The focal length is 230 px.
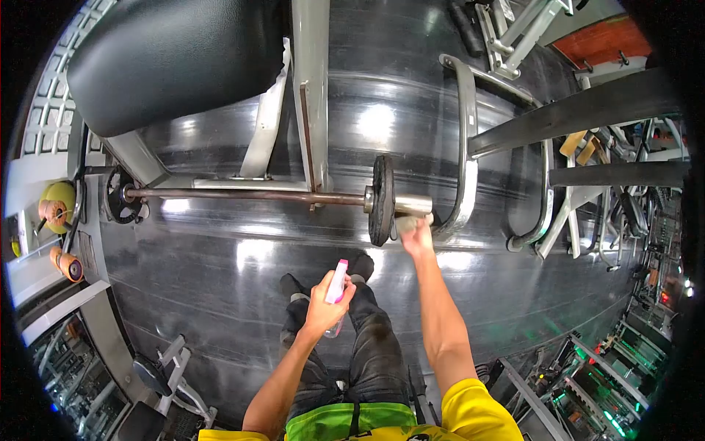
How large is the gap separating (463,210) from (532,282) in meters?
0.97

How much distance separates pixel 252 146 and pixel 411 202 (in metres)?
0.73

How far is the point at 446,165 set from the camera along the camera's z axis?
1055 mm

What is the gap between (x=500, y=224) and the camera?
1150 mm

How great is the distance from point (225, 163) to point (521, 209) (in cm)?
175.6

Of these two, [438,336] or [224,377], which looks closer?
[438,336]

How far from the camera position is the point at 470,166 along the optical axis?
0.84m

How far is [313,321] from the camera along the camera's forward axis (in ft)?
1.26

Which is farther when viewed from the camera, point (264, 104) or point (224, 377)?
point (224, 377)

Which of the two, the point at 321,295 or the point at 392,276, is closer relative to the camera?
the point at 321,295

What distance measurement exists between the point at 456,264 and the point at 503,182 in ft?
1.85

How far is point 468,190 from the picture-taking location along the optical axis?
857mm

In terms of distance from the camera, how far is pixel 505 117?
38.35 inches

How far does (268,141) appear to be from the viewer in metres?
0.89

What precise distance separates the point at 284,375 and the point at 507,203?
138.1 cm

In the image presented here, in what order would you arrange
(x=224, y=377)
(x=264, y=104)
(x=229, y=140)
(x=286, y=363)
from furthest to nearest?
(x=224, y=377)
(x=229, y=140)
(x=264, y=104)
(x=286, y=363)

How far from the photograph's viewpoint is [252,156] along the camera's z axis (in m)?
0.85

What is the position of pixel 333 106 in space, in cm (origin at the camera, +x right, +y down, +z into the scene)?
(-8.8, -57.7, 97.7)

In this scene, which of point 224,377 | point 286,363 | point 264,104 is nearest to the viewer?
point 286,363

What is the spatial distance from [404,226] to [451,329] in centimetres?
30.2

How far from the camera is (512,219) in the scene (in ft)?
3.72

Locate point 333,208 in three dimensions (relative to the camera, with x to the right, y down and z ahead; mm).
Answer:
(-93, -86, 1119)

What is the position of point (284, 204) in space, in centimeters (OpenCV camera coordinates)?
(-33.5, -10.5, 108.7)
